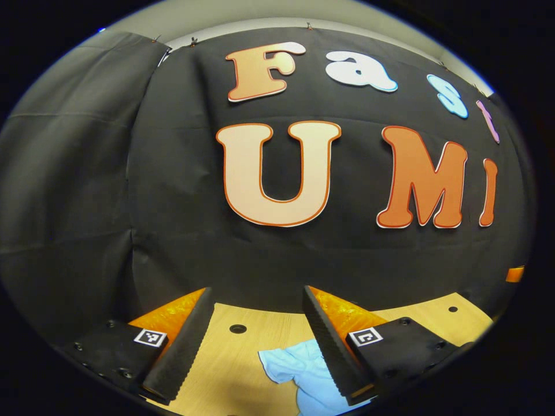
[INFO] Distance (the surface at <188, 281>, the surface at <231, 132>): 58.2 cm
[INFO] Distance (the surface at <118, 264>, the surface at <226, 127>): 59.9 cm
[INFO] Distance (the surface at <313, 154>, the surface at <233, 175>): 22.7 cm
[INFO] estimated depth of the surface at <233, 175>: 51.2 cm
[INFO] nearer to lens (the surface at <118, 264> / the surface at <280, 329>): The surface at <118, 264>
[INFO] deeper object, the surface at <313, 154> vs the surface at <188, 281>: The surface at <188, 281>
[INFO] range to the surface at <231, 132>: 49.6 cm
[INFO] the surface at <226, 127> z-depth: 49.7 cm
